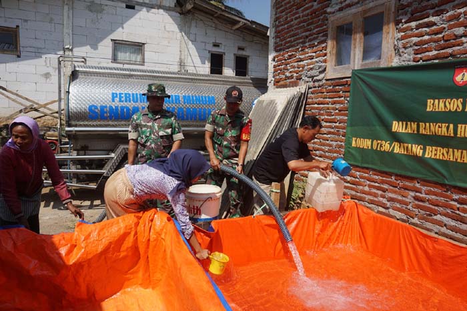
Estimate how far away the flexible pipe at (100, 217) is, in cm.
325.4
